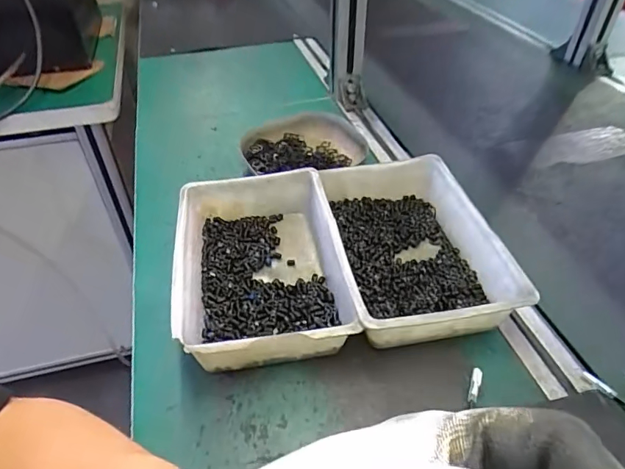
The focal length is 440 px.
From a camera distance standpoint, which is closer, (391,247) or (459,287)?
(459,287)

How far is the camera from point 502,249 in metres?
0.369

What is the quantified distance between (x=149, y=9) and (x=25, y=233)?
2.434ft

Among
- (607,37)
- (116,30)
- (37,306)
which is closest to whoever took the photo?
(607,37)

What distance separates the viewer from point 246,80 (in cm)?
75.3

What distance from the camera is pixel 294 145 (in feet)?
1.873

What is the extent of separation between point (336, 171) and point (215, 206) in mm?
133

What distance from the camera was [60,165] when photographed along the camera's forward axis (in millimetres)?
740

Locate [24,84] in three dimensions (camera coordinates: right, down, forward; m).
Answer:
(-0.458, -0.239, 0.696)

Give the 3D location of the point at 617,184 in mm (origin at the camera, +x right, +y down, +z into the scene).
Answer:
(352, -58, 505)

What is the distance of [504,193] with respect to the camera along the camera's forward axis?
53.8 cm

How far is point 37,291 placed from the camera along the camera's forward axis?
79.9 centimetres

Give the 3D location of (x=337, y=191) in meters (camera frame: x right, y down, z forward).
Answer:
(0.028, -0.047, 0.477)

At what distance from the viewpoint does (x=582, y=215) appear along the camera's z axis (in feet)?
1.529

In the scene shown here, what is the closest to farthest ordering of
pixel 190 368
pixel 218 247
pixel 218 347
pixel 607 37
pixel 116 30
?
pixel 218 347 → pixel 190 368 → pixel 218 247 → pixel 607 37 → pixel 116 30

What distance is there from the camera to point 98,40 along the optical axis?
0.875m

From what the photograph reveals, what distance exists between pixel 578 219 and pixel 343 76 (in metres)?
0.365

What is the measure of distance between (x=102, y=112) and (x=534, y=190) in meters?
0.625

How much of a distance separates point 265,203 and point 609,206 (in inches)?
14.71

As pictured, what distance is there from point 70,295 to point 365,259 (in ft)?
2.129

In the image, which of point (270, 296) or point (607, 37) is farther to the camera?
point (607, 37)

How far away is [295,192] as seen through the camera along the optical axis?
459mm

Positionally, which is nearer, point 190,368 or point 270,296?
point 190,368
